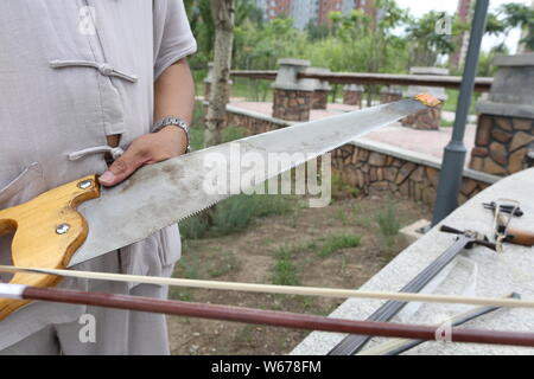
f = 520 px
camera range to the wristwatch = 34.0 inches
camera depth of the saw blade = 32.4 inches
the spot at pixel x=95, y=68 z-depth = 31.4 inches
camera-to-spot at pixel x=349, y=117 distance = 34.9 inches
